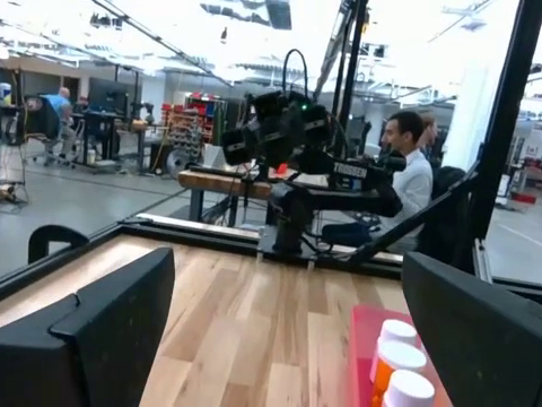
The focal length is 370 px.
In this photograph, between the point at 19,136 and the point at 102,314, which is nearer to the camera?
the point at 102,314

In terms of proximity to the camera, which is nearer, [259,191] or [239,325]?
[239,325]

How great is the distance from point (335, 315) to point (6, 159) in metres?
5.043

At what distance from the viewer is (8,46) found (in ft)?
15.061

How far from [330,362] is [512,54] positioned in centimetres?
65.2

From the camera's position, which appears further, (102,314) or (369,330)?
(369,330)

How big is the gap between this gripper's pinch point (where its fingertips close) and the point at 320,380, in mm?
363

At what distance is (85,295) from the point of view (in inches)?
2.88

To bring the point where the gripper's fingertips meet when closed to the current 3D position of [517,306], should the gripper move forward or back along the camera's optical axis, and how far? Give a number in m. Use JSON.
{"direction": "back", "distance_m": 0.037}

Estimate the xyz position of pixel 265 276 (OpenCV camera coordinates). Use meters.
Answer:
(-0.010, 0.138, 0.690)

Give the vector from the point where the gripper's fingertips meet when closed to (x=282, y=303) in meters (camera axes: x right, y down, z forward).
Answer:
(0.012, 0.143, 0.485)

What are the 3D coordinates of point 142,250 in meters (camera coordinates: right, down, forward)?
(-0.258, 0.095, 0.728)

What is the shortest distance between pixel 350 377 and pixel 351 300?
8.80 inches

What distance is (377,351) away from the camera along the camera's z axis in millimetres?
378

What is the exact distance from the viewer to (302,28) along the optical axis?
474.3cm

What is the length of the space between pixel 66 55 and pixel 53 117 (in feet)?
3.149

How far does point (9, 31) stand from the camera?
4.530 meters

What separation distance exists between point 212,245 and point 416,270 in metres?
0.724

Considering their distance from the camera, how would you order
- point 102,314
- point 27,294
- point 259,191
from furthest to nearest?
point 259,191
point 27,294
point 102,314

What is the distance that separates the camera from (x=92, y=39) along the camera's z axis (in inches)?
188.86

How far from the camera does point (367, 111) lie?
4.516 meters

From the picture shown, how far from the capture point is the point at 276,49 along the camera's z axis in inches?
190.14

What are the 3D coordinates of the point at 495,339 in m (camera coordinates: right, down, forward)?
(0.045, 0.027, 0.073)

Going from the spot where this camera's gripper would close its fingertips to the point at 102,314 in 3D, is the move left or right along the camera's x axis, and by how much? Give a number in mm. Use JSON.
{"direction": "left", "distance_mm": 39}

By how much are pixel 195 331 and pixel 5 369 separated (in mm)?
464

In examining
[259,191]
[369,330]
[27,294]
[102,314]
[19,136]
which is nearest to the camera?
[102,314]

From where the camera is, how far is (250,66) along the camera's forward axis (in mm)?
4899
